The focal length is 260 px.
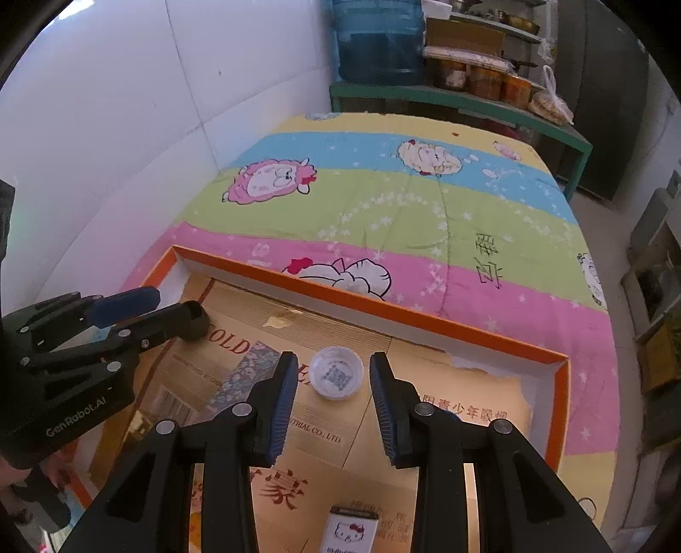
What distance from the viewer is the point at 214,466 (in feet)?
0.170

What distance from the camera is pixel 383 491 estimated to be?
0.106 metres

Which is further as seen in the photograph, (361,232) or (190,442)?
(361,232)

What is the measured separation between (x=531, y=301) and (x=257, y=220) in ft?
0.849

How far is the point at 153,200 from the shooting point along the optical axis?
249 mm

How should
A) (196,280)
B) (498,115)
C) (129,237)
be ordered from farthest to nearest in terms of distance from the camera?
(498,115)
(129,237)
(196,280)

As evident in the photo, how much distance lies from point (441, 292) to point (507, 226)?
0.393 feet

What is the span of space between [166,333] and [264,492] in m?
0.106

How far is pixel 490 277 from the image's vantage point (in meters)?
0.182

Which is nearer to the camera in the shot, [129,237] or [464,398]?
[464,398]

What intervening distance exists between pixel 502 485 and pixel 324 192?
0.895 feet

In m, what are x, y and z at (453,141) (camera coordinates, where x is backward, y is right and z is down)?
(-0.329, 0.183, -0.231)

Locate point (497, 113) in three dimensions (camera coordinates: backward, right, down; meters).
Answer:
(-0.484, 0.435, -0.477)

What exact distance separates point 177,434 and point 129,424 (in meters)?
0.138

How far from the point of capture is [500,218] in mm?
221

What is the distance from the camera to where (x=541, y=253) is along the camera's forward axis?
0.628ft

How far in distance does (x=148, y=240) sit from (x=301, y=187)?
0.199m

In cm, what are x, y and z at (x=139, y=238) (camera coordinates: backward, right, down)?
(-24.4, -23.3, -6.3)

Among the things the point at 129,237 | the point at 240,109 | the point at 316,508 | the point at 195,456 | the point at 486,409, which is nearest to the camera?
the point at 195,456

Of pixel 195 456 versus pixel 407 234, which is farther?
pixel 407 234

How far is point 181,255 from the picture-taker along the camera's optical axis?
0.193 metres

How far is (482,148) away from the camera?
12.50 inches

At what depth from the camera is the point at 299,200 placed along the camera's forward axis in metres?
0.258
